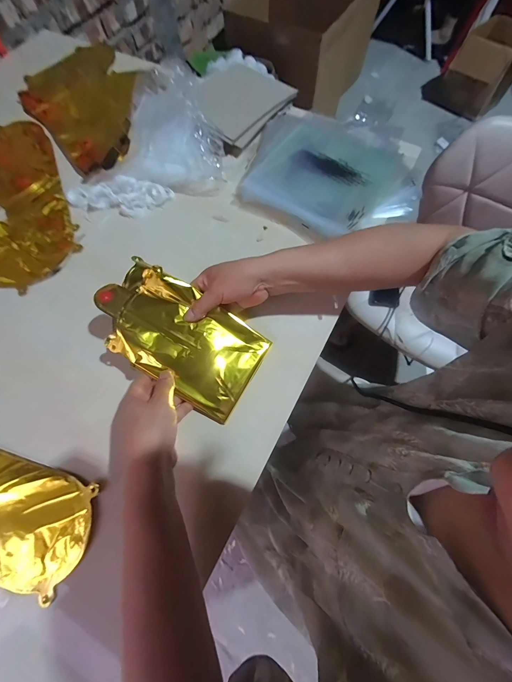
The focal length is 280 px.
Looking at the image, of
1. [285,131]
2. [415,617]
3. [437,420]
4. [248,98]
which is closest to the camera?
[415,617]

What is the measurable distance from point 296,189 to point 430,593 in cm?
52.7

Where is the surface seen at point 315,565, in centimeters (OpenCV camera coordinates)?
(6.4, 24.5, 30.5)

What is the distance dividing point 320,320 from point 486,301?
195 mm

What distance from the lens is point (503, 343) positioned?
24.6 centimetres

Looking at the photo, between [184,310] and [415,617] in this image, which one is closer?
[415,617]

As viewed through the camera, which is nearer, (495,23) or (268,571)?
(268,571)

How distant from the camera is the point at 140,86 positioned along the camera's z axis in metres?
0.525

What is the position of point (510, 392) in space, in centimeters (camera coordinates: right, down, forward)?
(20.6, 4.2, 22.8)

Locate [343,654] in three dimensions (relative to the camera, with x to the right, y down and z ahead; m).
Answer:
(0.069, 0.250, 0.224)

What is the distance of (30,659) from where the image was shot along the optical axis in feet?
1.108

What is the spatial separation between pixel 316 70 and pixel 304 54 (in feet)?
0.310

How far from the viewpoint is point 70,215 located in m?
0.500

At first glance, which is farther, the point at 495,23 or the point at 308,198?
the point at 495,23

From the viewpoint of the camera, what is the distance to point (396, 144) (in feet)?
1.705

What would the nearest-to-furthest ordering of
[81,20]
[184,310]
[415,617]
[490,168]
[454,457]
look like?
[415,617], [454,457], [184,310], [490,168], [81,20]

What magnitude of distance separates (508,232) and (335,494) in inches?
12.97

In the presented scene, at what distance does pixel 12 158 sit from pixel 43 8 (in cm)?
57.1

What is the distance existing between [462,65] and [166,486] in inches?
92.89

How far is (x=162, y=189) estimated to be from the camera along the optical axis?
1.629 ft

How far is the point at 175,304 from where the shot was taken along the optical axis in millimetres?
374

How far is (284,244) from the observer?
473mm

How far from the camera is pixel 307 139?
1.715ft
